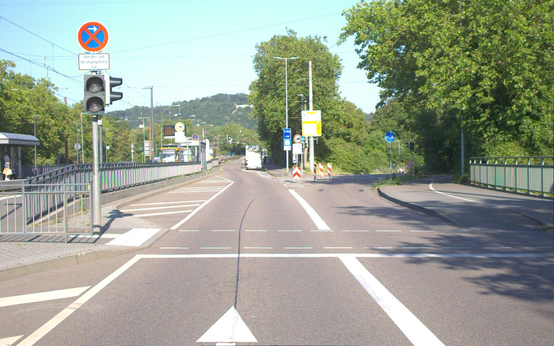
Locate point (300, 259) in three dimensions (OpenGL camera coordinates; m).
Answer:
(0.39, -1.37, -15.18)

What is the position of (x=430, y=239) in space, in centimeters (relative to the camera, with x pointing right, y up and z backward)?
(295, -132, -1879)

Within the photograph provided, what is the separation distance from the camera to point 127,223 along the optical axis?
21872 millimetres

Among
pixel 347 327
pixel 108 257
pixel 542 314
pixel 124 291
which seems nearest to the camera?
pixel 347 327

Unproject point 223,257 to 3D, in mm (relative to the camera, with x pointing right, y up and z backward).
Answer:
(-819, -1369, -15538)

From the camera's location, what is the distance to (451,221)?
24.4m

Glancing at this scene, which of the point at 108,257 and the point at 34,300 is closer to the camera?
the point at 34,300

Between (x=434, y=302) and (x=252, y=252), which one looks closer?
(x=434, y=302)

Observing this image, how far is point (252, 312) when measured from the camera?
9874mm

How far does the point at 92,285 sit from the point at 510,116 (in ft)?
121

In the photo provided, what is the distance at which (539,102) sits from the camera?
4554cm

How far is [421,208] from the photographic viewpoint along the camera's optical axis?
29.6m

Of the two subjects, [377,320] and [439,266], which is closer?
[377,320]

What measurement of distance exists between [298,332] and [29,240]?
990 centimetres

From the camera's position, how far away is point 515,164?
127 ft

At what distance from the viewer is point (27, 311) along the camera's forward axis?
32.6ft

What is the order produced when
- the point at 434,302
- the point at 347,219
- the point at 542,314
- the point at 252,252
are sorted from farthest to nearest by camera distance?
the point at 347,219, the point at 252,252, the point at 434,302, the point at 542,314

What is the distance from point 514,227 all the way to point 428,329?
45.6 feet

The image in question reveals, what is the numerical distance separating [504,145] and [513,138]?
520 millimetres

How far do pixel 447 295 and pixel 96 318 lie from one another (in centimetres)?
402

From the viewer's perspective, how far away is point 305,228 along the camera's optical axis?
2171 centimetres

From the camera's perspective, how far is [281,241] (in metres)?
18.4

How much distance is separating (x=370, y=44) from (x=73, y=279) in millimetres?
39650
